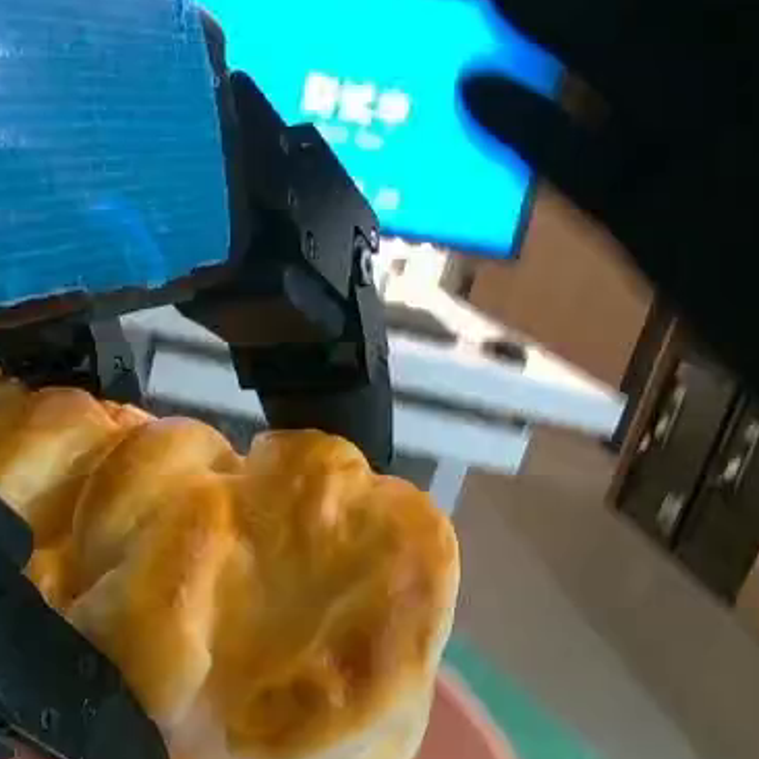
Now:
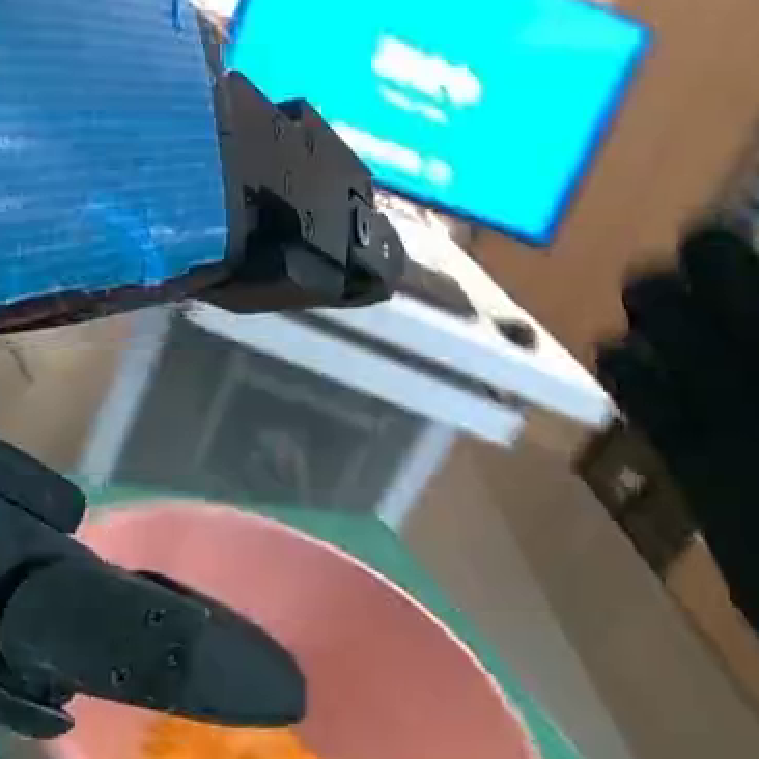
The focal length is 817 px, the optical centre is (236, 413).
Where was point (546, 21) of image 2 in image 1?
[465, 29]
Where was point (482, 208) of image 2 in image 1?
[435, 228]
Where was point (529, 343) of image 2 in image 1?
[518, 357]
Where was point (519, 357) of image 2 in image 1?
[510, 372]
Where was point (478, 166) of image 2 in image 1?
[426, 186]
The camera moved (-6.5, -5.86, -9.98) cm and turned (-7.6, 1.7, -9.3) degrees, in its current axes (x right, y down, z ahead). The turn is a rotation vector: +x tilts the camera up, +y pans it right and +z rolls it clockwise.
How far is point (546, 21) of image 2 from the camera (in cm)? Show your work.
Same point in image 1: (465, 29)
Lens distortion: small
Corrected for the turn = (465, 29) rotated by (7.6, -1.7, 9.3) degrees = (526, -64)
Disparity in y = -64 - 21 = -85 px
Pixels from centre = -64 - 413 = -477 px
Depth = (focal length · move down - pixels from centre · move ahead) / disparity = (817 · (-5.86) - (-477) · (-9.98)) / (-85) = (-4787.62 - 4760.46) / (-85) = -9548.08 / (-85) = 112.3 cm
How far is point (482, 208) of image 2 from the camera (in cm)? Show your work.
Same point in image 1: (435, 228)
Lens distortion: small
Corrected for the turn = (435, 228) rotated by (7.6, -1.7, 9.3) degrees = (453, 147)
Disparity in y = 147 - 208 = -61 px
Pixels from centre = 147 - 413 = -266 px
Depth = (focal length · move down - pixels from centre · move ahead) / disparity = (817 · (-5.86) - (-266) · (-9.98)) / (-61) = (-4787.62 - 2654.68) / (-61) = -7442.3 / (-61) = 122.0 cm
